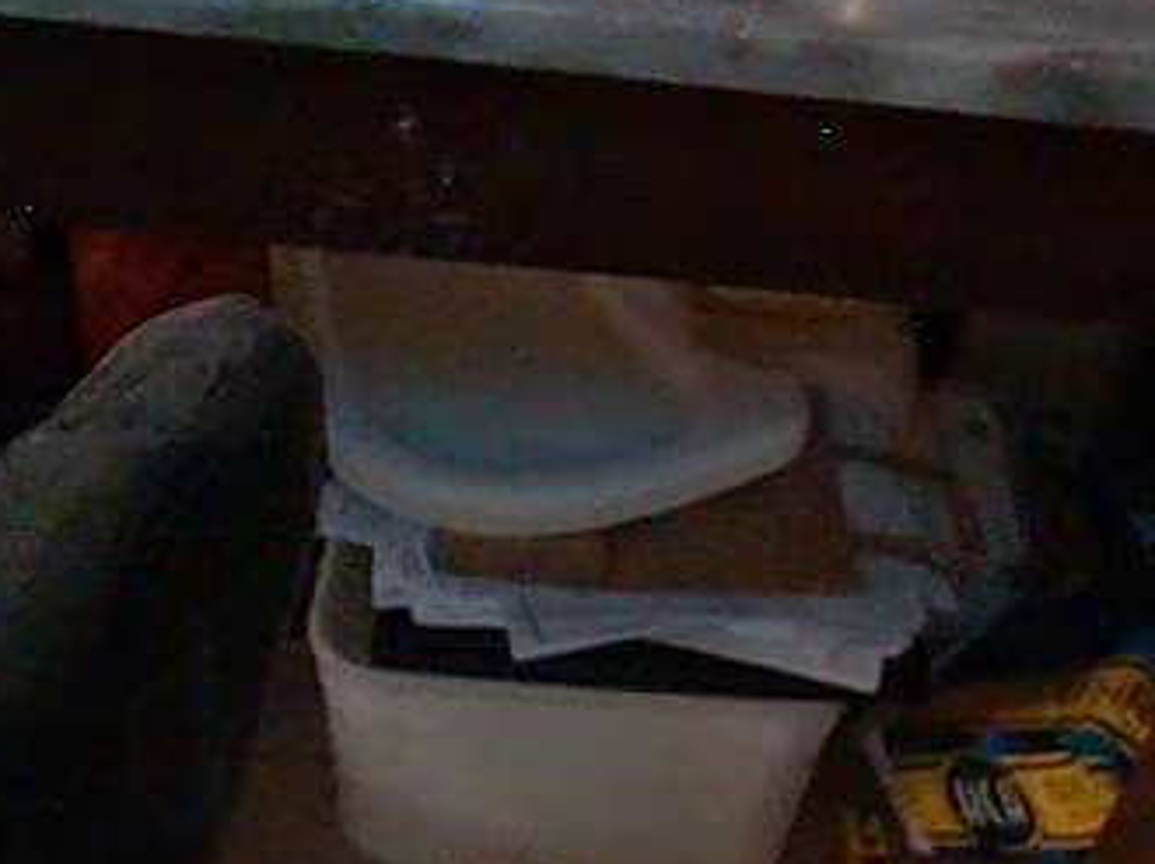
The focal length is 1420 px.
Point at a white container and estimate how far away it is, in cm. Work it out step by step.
Position in the image: (467, 774)
Edge pixels: (323, 690), (786, 839)
Span in the image = sqrt((786 - 323)**2 + (839 - 690)**2) = 486 px
Real span ~ 30.3 cm
Distance = focal length * real span / span in the image = 1420 * 30.3 / 486 = 88.5 cm
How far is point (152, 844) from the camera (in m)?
0.072
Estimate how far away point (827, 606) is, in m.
0.785
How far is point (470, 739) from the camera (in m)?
0.803
